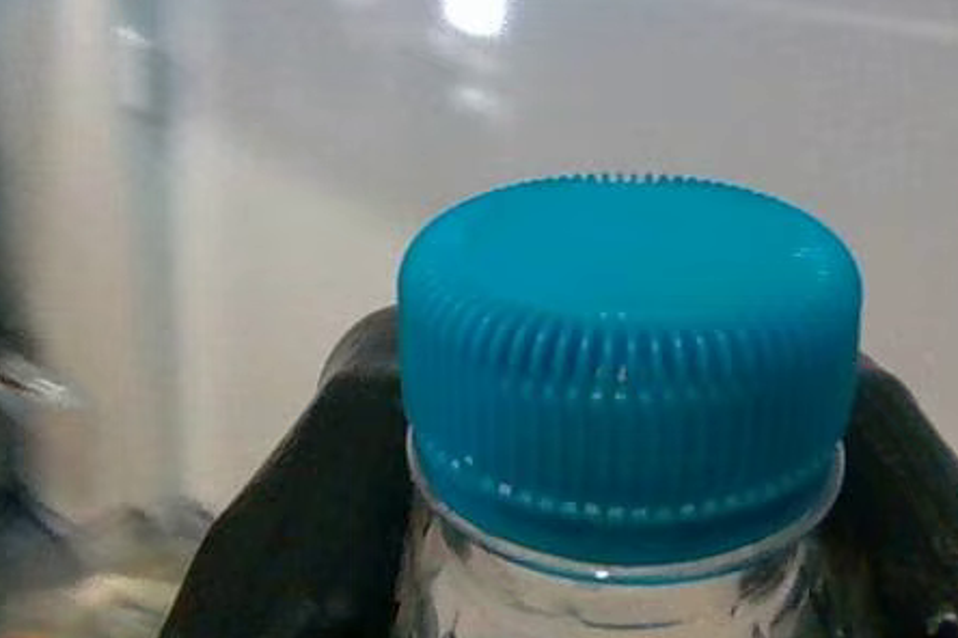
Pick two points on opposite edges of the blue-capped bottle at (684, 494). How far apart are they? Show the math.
Real size ~ 3.0 cm
Opposite edges: (419, 494), (836, 494)
Apparent size = 836 - 419 = 417 px
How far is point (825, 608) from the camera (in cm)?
6.7
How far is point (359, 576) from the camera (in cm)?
5.8
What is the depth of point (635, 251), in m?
0.06
